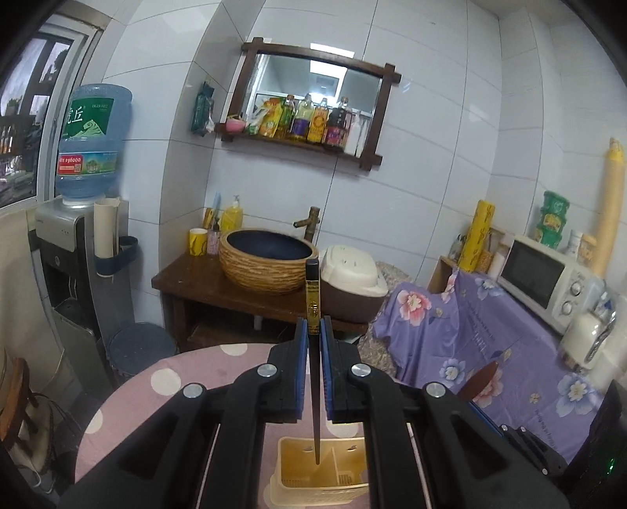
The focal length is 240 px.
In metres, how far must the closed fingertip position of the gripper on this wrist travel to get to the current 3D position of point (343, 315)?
0.661

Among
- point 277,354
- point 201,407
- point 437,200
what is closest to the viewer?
point 201,407

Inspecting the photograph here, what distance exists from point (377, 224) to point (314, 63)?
0.881m

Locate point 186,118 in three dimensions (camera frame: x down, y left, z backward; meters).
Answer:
(-0.519, 0.457, -0.658)

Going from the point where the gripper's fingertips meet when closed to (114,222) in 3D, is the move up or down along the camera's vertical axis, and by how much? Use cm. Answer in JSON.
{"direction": "up", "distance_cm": 15.3}

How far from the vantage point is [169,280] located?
2.442 feet

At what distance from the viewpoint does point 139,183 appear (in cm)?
65.3

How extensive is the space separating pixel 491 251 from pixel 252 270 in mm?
1092

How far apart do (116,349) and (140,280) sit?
0.300 meters

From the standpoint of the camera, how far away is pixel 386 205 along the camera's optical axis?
44.00 inches

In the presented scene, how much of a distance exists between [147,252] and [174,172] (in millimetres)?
313

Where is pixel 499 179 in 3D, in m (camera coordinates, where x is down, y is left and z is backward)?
(-0.464, -1.026, -0.973)

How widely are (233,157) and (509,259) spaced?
1.343m

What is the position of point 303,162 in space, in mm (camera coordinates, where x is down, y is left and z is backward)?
(-463, 47, -1037)

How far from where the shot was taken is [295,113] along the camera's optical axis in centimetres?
89.4

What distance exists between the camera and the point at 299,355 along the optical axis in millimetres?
90

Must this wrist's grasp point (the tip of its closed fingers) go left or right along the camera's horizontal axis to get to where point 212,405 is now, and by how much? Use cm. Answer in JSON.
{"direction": "left", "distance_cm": 3.4}

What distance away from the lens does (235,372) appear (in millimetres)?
475

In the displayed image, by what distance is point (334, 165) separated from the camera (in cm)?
104.5

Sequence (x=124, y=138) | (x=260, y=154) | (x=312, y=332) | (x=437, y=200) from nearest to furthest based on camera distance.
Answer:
(x=312, y=332), (x=124, y=138), (x=260, y=154), (x=437, y=200)

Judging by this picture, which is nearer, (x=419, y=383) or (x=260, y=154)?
(x=419, y=383)

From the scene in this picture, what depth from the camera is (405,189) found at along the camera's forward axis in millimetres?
1089

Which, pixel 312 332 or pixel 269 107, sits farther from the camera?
pixel 269 107

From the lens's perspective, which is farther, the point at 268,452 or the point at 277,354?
the point at 268,452

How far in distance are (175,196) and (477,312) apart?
1.302 m

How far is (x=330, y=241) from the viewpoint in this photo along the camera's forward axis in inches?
46.28

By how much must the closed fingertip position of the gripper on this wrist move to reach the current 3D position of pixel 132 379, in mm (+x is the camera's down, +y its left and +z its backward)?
(206, 375, -216)
